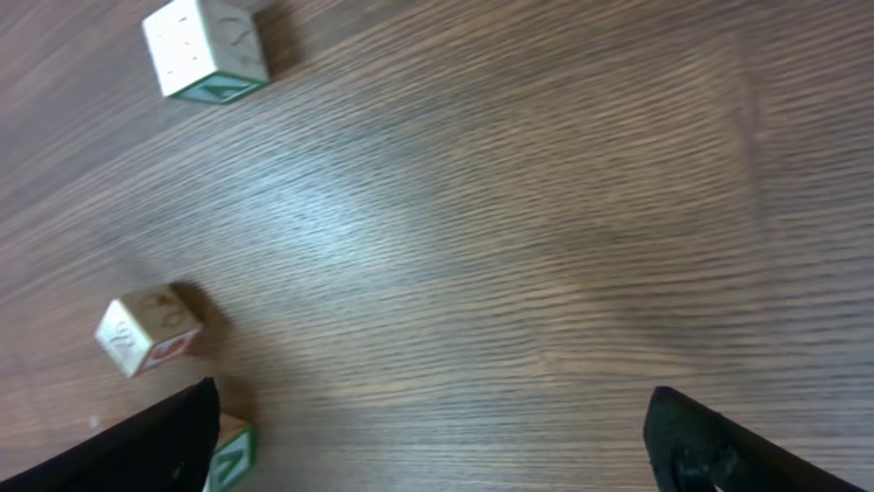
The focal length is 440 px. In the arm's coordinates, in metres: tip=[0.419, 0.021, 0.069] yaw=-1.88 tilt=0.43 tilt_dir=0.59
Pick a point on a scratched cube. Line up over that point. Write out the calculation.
Scratched cube: pixel (150, 327)
Spot straight below the gripper: (503, 305)
Offset right in the image ≈ -0.164 m
Offset up in the image ≈ -0.025 m
Image right, in the arm's axes = (cos(yaw), sin(yaw)) = (cos(-1.88), sin(-1.88)) = (-0.304, -0.953)
Image up, in the arm's axes = (-sin(yaw), cos(yaw)) = (0.953, -0.304)
Move = offset right × image right + offset up × image up = -0.164 × (-0.304, -0.953) + (-0.025) × (0.953, -0.304) = (0.026, 0.164) m
Target = tip + move = (0.419, 0.021) + (0.026, 0.164) = (0.445, 0.185) m
Distance to move = √(0.026² + 0.164²) = 0.166 m
Lined up before moving (within 0.02 m)? 0.166 ≥ 0.02, so no
